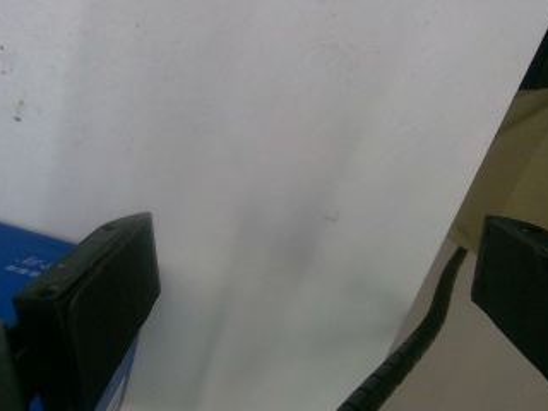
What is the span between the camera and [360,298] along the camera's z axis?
207 mm

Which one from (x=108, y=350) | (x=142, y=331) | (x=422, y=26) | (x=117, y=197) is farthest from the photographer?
(x=142, y=331)

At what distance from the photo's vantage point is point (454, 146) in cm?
18.4

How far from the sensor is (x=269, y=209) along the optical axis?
7.56 inches

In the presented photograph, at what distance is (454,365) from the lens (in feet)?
3.21

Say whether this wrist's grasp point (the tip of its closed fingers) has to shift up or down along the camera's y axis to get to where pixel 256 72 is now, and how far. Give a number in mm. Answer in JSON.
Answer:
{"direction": "up", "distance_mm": 70}

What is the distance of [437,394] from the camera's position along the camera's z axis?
100.6 cm

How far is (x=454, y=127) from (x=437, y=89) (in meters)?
0.02

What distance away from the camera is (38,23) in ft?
0.55

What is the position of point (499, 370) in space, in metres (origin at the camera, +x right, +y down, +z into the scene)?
(0.606, 0.445, 0.985)

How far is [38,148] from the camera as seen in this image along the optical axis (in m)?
0.18

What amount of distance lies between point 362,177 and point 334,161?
0.02 meters

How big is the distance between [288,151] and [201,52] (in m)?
0.06

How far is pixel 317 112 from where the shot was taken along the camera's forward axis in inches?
7.05

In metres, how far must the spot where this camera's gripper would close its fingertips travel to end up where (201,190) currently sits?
0.09

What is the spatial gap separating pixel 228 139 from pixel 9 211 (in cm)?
12.0

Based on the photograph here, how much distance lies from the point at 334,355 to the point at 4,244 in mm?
182

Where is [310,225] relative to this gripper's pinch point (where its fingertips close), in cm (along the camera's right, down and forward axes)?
(0.9, 0.3, 8.1)

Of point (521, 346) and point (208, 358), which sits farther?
point (208, 358)

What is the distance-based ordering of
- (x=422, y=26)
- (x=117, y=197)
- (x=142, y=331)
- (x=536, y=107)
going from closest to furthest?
1. (x=422, y=26)
2. (x=117, y=197)
3. (x=142, y=331)
4. (x=536, y=107)

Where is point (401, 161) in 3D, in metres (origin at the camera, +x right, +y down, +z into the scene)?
(0.064, -0.022, 0.186)

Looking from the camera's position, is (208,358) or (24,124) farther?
(208,358)

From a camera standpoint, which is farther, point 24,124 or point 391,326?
point 391,326

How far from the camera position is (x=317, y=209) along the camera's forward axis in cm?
19.2

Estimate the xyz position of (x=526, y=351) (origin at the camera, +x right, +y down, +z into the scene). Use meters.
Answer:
(0.054, 0.031, 0.078)

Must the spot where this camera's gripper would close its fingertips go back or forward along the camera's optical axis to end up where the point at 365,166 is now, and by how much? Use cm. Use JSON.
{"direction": "forward", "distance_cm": 7.3}

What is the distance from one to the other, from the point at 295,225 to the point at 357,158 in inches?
1.82
